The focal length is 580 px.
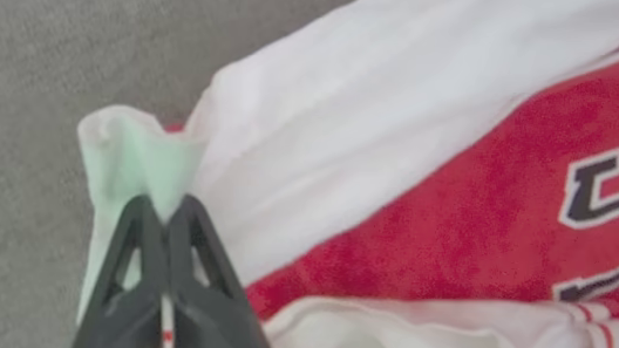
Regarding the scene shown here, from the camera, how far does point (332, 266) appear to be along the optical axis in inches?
7.60

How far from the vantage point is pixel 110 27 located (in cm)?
20.3

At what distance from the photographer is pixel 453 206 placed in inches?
7.93

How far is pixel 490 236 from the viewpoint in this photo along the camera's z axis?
0.681 feet

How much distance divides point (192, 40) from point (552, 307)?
0.15 metres

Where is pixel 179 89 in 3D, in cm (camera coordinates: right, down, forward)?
(-4.7, -3.1, 20.7)

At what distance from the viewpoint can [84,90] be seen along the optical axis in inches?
7.91

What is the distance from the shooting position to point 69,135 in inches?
7.88

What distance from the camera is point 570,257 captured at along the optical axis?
0.21m

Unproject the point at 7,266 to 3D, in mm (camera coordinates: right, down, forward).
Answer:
(-110, 35, 197)

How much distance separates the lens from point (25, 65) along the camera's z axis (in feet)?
0.64

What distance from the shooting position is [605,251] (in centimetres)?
21.5

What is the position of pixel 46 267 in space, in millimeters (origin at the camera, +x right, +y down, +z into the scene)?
(-96, 35, 200)
